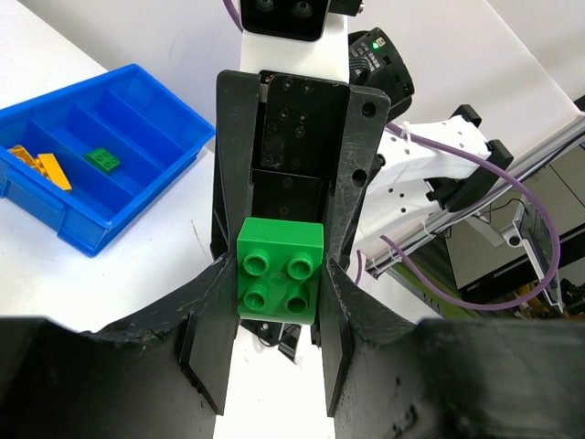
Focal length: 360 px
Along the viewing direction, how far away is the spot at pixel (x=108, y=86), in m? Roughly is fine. 0.62
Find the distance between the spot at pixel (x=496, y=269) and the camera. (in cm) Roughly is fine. 341
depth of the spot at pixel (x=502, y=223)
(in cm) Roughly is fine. 78
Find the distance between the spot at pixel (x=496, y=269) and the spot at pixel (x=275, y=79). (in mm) 3819
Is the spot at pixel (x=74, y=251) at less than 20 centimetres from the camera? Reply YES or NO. NO
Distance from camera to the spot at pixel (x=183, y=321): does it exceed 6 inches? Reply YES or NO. NO
